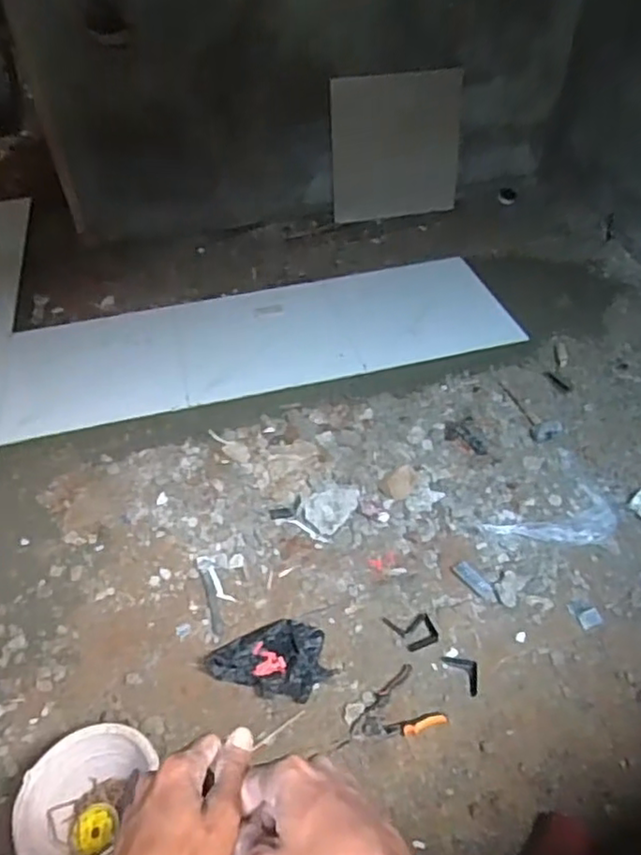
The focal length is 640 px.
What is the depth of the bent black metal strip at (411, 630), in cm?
153.2
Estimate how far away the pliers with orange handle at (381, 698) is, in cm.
138.7
